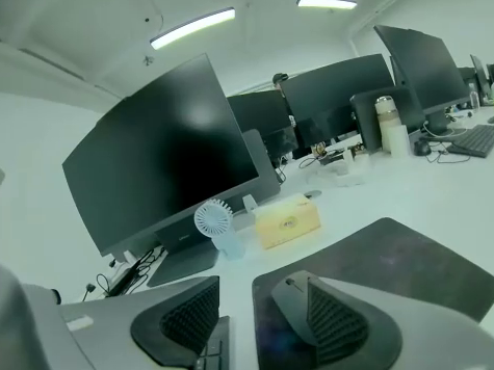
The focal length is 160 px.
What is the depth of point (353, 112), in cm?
64.5
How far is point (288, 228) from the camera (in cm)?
29.1
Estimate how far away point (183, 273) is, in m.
0.320
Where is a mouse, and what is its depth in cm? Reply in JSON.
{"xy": [291, 291], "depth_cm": 16.5}
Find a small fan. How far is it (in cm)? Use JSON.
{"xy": [212, 217], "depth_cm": 28.4}
